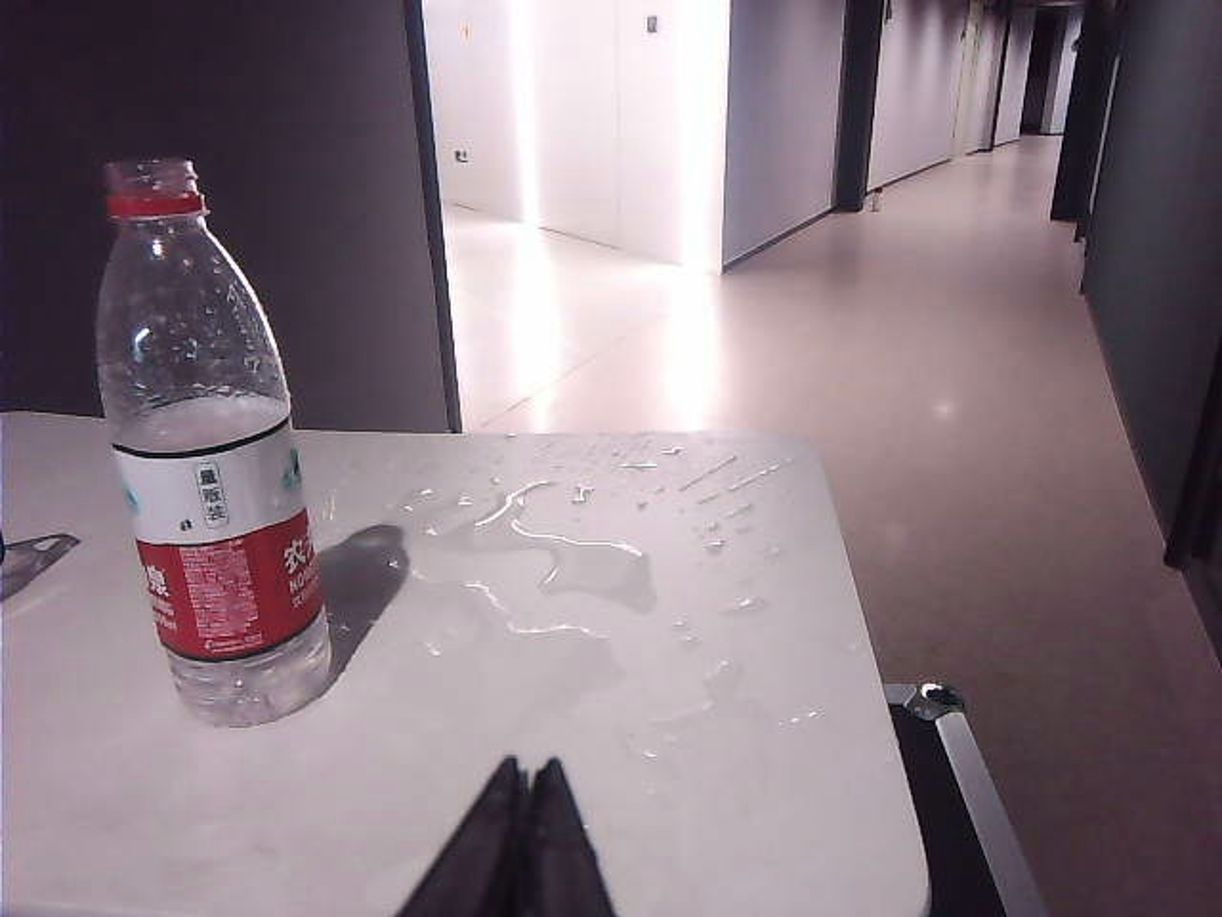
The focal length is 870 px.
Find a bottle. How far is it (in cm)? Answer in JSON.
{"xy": [193, 386], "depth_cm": 32.1}
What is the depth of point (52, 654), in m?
0.428
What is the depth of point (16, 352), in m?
1.462
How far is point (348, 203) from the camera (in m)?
2.265
